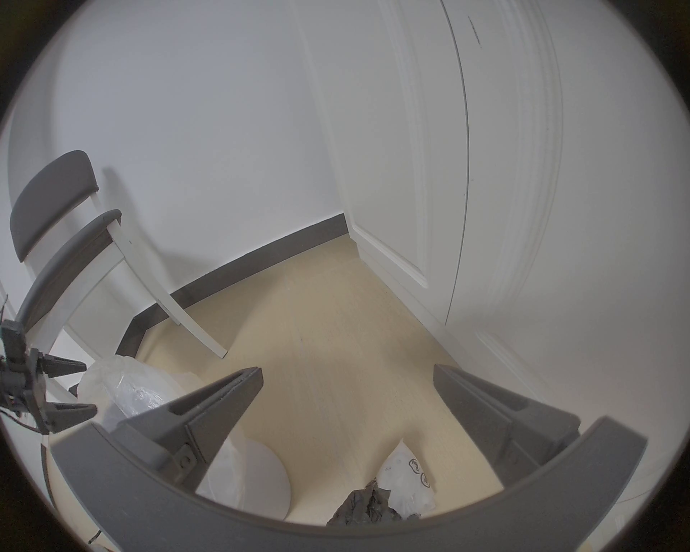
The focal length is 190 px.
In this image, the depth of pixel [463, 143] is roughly 5 in.
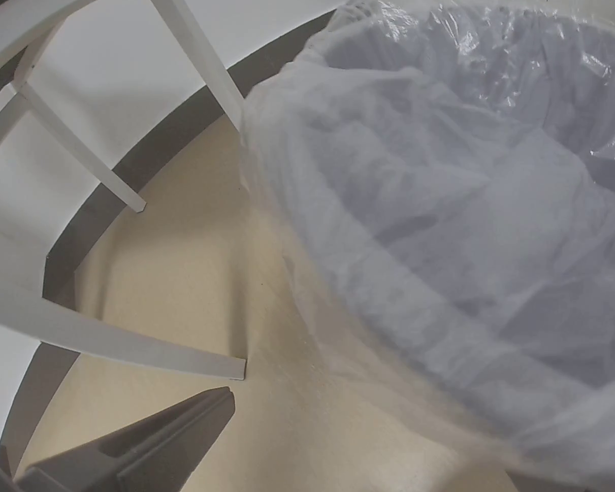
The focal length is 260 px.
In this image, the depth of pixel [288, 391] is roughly 11 in.
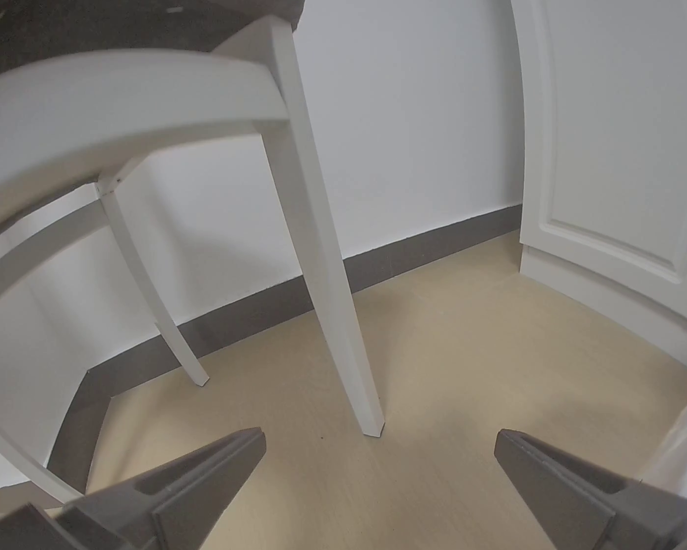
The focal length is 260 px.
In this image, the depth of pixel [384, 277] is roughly 26 in.
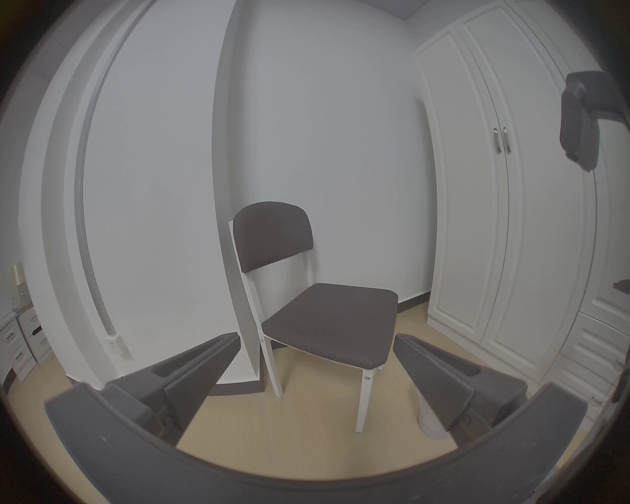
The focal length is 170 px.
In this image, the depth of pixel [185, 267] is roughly 18 in.
